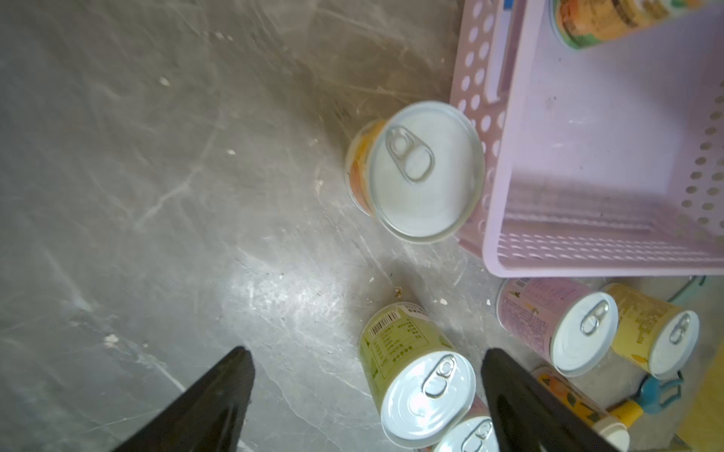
I'd like the distance from the camera to the spot at column 629, row 388.
Answer:
Approx. 379 millimetres.
Say the depth of the spot at column 574, row 370.
Answer:
Approx. 226 millimetres.
How far is the spot at column 568, row 284 from me, looking through this camera?
Answer:
Approx. 225 millimetres.
which one is more distant the spot at column 383, row 223 or the spot at column 620, row 205
Answer:
The spot at column 620, row 205.
Distance of the spot at column 246, row 419 from the lens?
Answer:
Approx. 211 millimetres.
How far is the spot at column 633, row 365 from me, looking through this camera?
Answer:
Approx. 370 millimetres.
